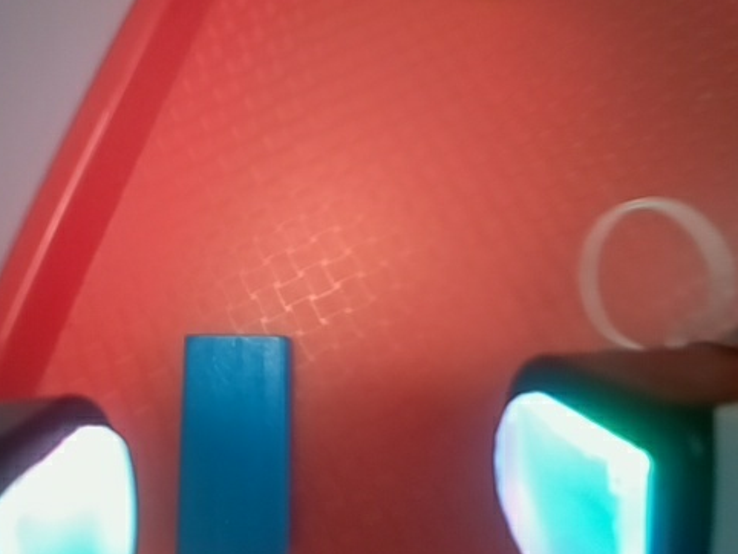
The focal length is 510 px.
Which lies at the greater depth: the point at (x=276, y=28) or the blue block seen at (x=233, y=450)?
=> The point at (x=276, y=28).
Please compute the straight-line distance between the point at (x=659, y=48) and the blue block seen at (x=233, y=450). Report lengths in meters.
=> ~0.191m.
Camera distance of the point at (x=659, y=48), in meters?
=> ~0.174m.
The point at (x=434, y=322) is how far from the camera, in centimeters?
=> ~15.1cm.
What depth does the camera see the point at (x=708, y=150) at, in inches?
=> ~6.7in.
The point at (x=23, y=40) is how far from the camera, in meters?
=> ~0.146m.
